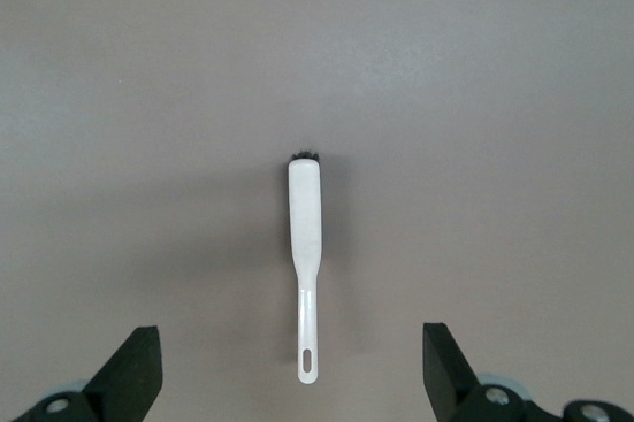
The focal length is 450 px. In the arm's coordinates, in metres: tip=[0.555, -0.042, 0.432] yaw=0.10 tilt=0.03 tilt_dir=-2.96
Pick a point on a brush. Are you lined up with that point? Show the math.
Brush: at (304, 176)
Going straight down, the gripper lands at: (318, 180)
Gap right in the image ≈ -0.016 m
Gap up in the image ≈ 0.007 m
Image right, in the arm's axes = (cos(yaw), sin(yaw)) = (cos(0.10), sin(0.10)) = (0.995, 0.100)
Image up, in the arm's axes = (-sin(yaw), cos(yaw)) = (-0.100, 0.995)
Move = gap right · image right + gap up · image up = -0.016 · (0.995, 0.100) + 0.007 · (-0.100, 0.995) = (-0.017, 0.005) m
New position = tip + move = (0.555, -0.042) + (-0.017, 0.005) = (0.538, -0.037) m
Distance to move = √((-0.017)² + 0.005²) = 0.018 m
Lined up (within 0.02 m)? 0.018 < 0.02, so yes
